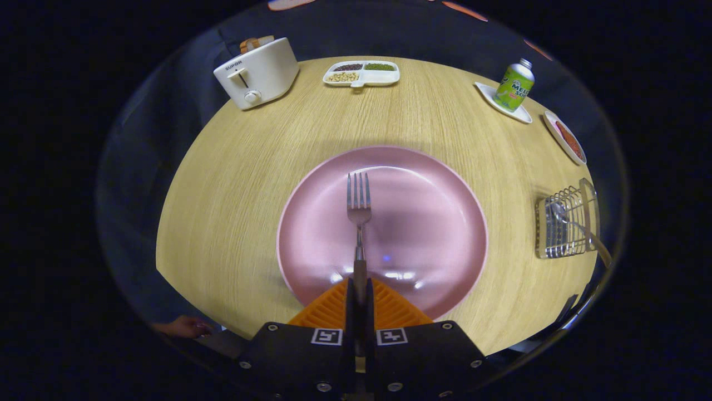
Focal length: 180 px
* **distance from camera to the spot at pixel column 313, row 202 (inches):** 7.7
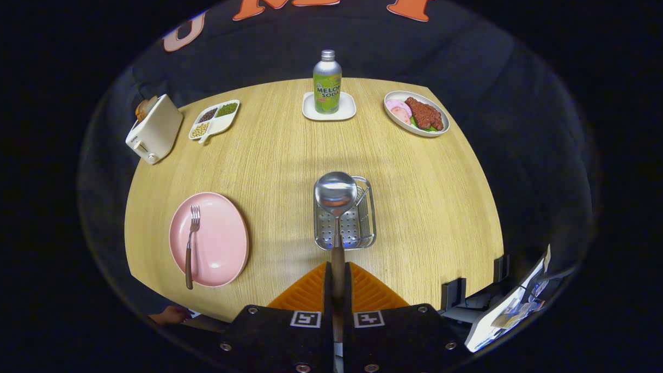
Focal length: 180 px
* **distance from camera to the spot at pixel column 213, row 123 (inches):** 15.8
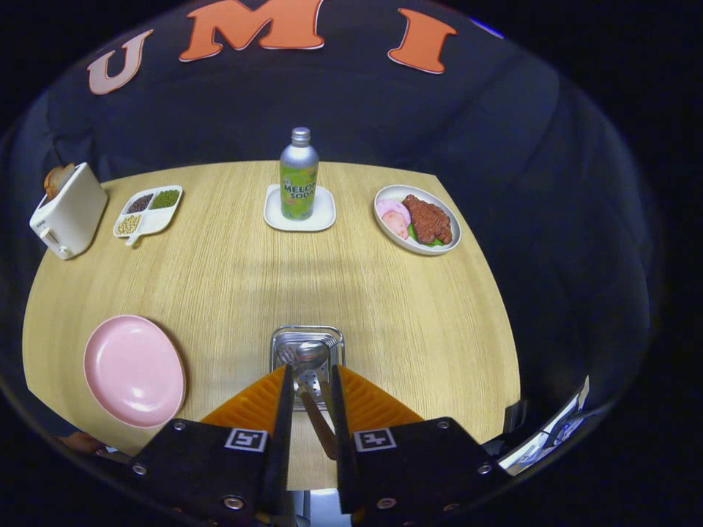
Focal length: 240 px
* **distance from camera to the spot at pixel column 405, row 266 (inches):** 16.4
